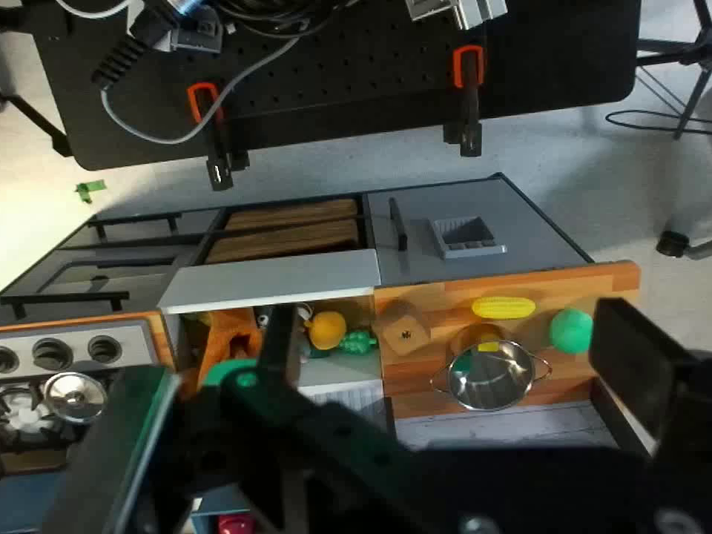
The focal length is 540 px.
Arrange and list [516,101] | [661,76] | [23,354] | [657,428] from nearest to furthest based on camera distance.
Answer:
[657,428] → [516,101] → [23,354] → [661,76]

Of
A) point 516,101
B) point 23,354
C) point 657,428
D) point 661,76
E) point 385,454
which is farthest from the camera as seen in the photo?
point 661,76

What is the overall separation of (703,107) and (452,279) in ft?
3.31

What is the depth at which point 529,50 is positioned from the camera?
1.946 ft

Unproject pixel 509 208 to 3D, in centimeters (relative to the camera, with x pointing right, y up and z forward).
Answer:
(35.6, 13.6, 126.1)

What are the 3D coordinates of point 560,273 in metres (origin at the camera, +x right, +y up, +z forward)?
(0.326, -0.010, 0.862)

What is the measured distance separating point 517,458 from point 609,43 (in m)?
0.62

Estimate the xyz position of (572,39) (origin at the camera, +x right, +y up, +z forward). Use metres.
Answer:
(0.236, 0.247, 0.589)

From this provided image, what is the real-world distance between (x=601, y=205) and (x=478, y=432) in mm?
909

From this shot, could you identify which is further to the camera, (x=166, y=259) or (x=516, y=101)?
(x=166, y=259)

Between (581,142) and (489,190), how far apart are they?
294 millimetres

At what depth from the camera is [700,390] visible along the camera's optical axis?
109 mm

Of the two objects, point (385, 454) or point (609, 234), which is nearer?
point (385, 454)

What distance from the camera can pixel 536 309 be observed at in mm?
882

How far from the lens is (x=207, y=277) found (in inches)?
39.14

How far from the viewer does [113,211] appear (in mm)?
1470

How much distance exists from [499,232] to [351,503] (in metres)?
1.08

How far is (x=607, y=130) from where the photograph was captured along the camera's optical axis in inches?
56.53

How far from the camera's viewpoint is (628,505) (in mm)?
76

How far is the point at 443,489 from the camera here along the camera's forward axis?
75mm

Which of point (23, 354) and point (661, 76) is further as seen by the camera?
point (661, 76)

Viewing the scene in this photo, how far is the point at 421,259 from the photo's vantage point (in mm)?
1003

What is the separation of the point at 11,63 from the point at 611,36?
1.33 meters
